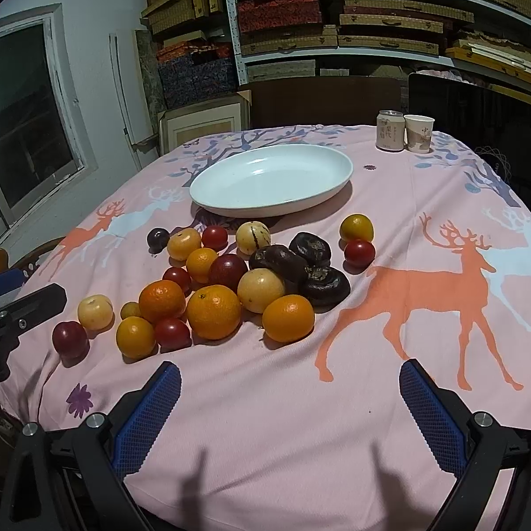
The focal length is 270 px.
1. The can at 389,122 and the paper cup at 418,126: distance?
6.7 centimeters
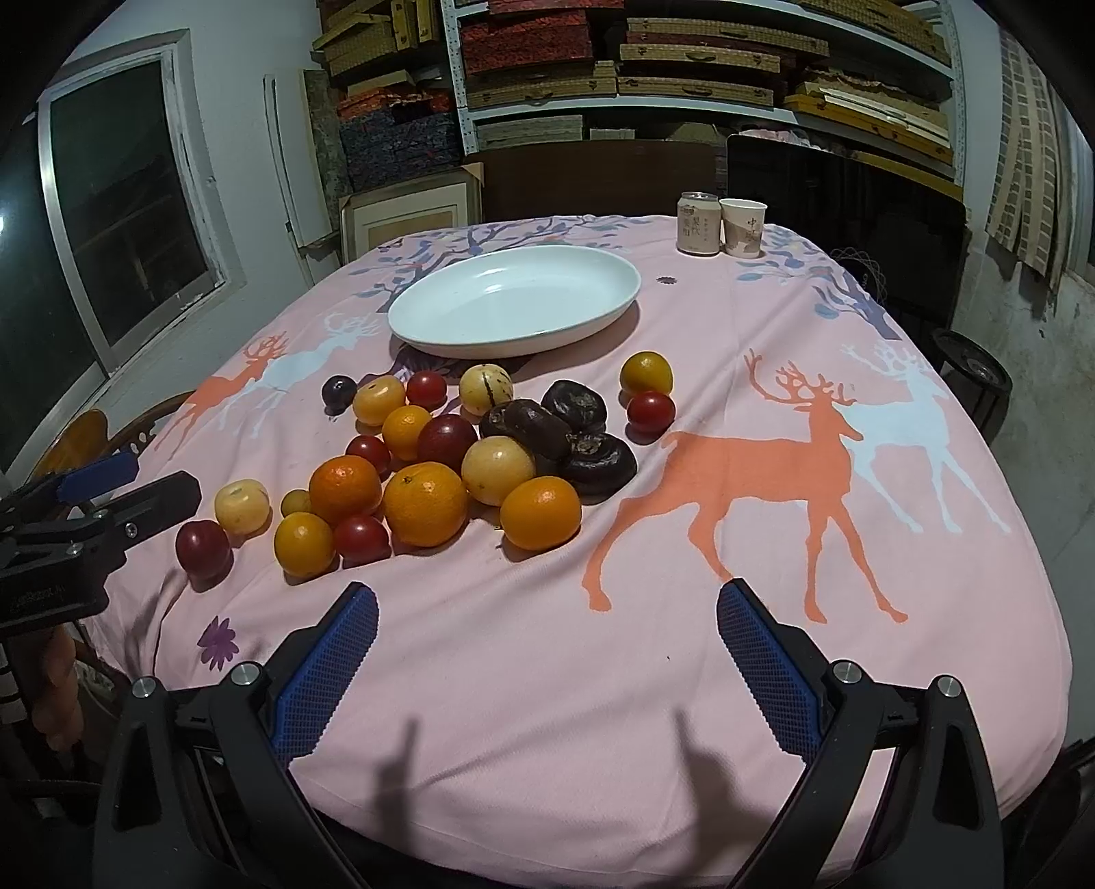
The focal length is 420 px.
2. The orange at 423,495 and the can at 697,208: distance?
53.3 centimeters
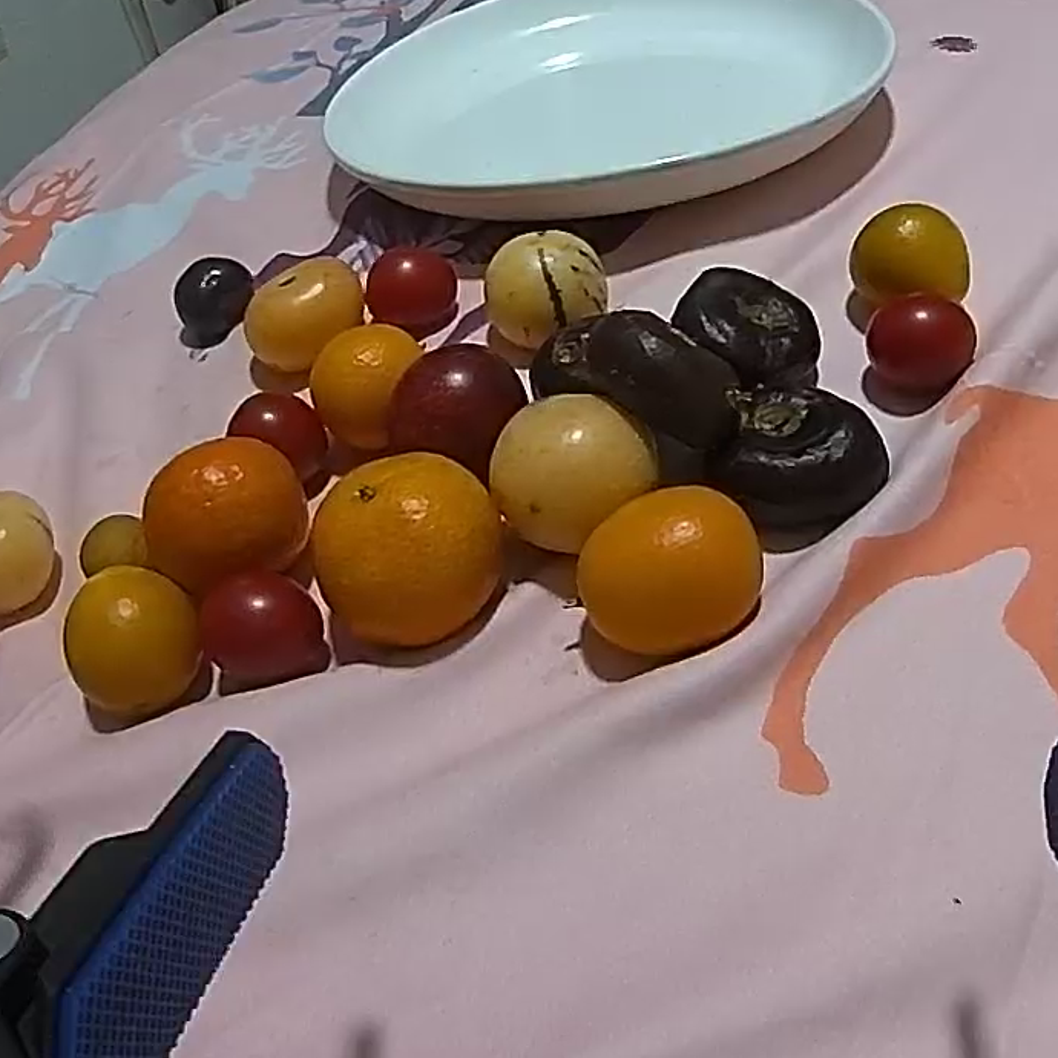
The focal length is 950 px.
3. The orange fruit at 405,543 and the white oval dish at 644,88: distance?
30.0 centimeters
